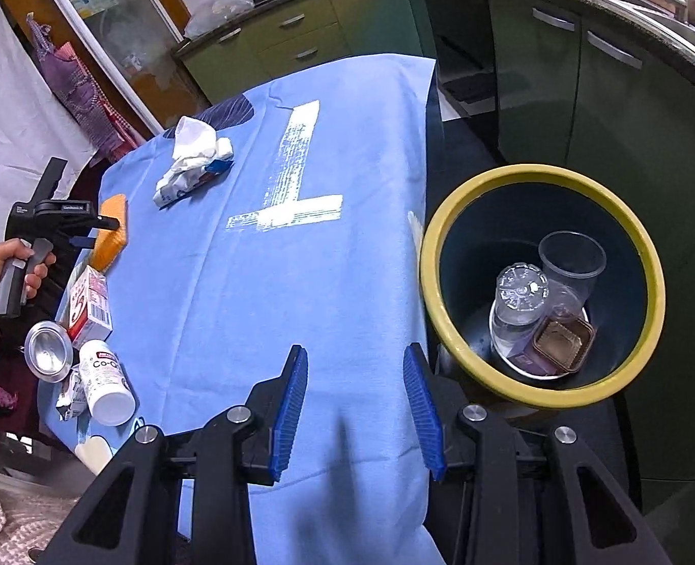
### For this image, determine the depth of the spot at pixel (115, 229). Answer in inches.
13.8 in

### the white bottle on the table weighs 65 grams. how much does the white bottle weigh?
65 grams

### Looking at this photo, is the point at (566, 236) or the white bottle at pixel (108, 387) farther from where the picture was taken?
the point at (566, 236)

### The yellow-rimmed bin at pixel (543, 175): more than 6.7 in from the lens or not? Answer yes or no.
yes

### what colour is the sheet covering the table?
light blue

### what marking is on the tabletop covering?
there are white strips on it forming an upside-down t shape.

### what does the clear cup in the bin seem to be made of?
clear plastic

